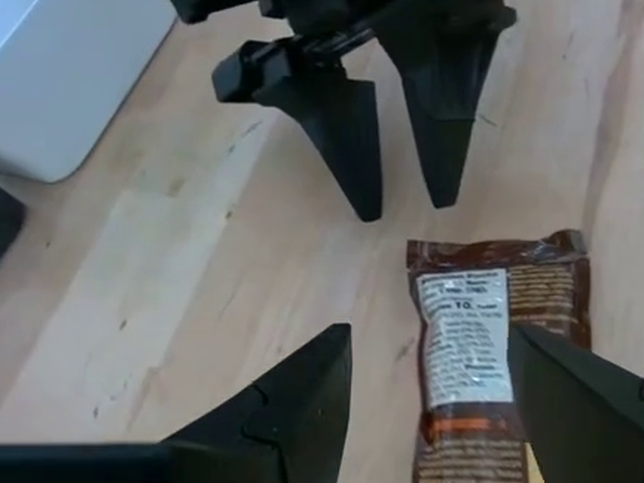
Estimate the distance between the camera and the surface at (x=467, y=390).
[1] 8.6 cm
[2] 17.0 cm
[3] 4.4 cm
[2]
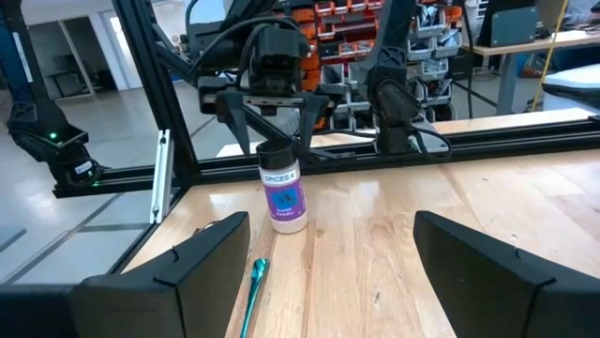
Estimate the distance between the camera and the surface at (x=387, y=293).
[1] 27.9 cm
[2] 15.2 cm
[1]
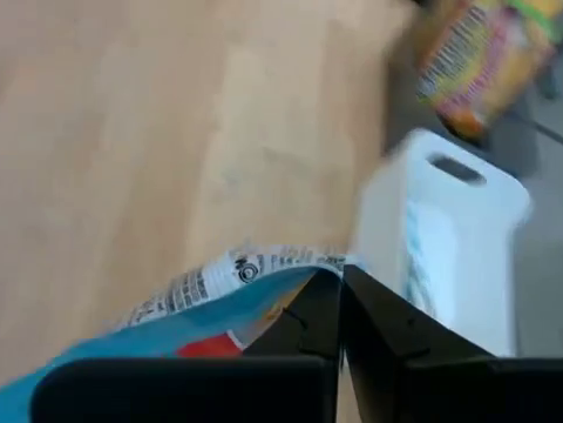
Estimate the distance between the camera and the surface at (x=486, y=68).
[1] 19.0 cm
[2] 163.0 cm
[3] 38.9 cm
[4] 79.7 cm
[3]
